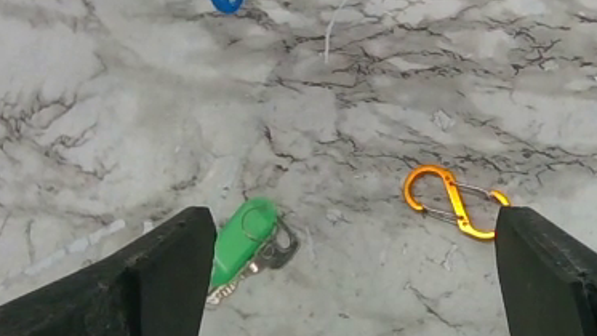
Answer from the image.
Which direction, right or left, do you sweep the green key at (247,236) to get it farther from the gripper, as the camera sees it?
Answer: left
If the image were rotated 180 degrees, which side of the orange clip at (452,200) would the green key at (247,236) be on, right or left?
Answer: right
